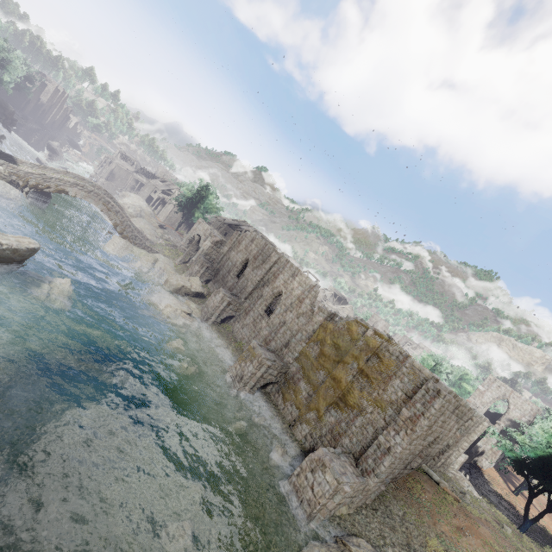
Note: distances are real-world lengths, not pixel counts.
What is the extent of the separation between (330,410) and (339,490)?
18.0 ft

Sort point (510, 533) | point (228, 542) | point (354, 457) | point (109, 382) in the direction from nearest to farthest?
point (228, 542), point (109, 382), point (354, 457), point (510, 533)

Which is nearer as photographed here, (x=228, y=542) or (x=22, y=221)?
(x=228, y=542)

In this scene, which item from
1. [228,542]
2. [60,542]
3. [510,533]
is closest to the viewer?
[60,542]

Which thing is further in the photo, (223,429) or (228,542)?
(223,429)

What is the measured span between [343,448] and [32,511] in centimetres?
1473

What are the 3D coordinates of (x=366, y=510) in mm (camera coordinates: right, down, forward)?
(5383, 13853, 16328)

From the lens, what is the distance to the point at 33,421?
1135cm

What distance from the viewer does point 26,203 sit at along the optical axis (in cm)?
2714

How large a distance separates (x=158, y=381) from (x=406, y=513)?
17.6 m

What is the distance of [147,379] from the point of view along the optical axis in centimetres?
1762

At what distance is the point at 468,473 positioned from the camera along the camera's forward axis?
29.9 metres

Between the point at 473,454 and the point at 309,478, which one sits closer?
the point at 309,478

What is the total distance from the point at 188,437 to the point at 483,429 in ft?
86.3

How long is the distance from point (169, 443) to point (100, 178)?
286ft

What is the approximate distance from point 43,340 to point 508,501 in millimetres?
45993

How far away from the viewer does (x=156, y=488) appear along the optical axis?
11836 mm

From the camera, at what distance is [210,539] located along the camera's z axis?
11141mm

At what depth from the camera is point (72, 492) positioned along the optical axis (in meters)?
9.94

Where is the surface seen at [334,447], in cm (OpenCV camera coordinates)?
(379, 1116, 1798)

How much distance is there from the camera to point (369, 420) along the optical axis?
17438mm

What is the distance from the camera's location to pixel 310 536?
13492 millimetres

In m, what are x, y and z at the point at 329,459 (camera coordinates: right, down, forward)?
(2.79, 9.65, 14.53)
